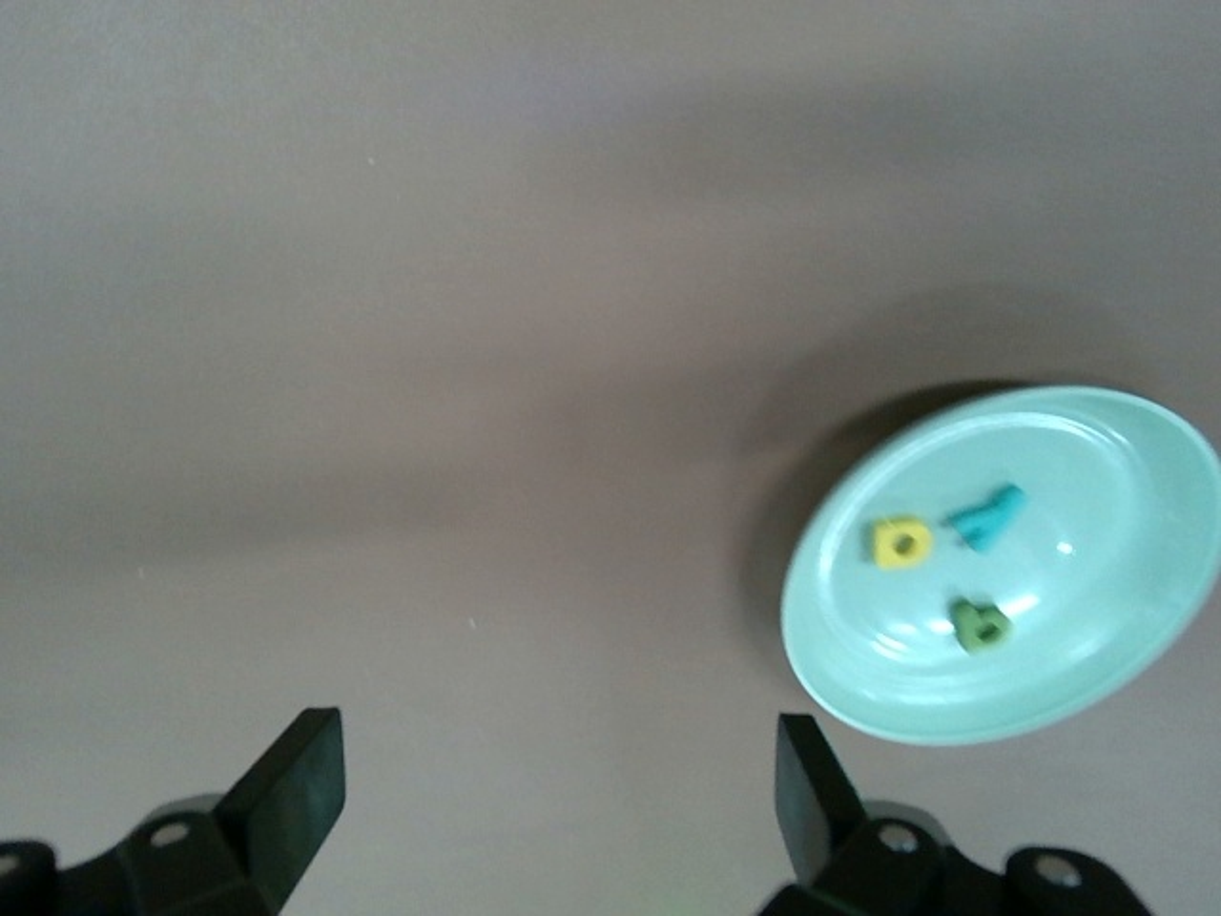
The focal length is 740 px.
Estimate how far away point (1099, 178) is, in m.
0.270
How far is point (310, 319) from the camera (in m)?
0.276
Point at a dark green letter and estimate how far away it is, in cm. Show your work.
Pixel: (981, 624)
Edge pixels: (954, 633), (998, 611)
Span in the image = √((998 − 954)² + (633 − 611)²) = 49 px
True span ≈ 2.3 cm
Depth = focal length × true span ÷ span in the image = 740 × 2.3 ÷ 49 = 34.7 cm
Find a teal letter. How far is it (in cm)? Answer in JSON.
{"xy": [989, 516], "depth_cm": 32.4}
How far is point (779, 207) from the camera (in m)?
0.267
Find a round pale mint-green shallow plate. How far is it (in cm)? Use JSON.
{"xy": [1126, 661], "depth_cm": 35.6}
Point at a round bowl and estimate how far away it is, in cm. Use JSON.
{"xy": [897, 544], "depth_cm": 33.4}
